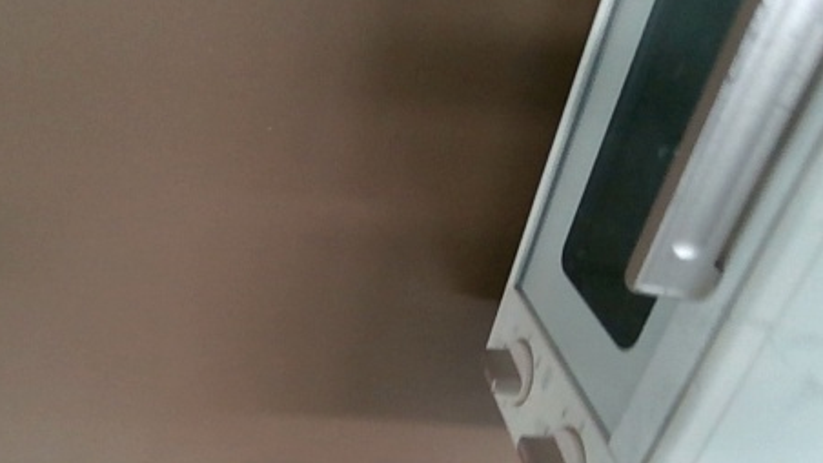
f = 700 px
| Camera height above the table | 15.1 in. |
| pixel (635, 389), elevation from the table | 7.0 in. |
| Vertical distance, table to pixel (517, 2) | 0.0 in. |
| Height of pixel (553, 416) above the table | 5.2 in. |
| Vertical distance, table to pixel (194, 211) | 0.0 in. |
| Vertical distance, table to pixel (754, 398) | 8.2 in. |
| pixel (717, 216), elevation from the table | 7.6 in. |
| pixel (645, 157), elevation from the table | 4.3 in. |
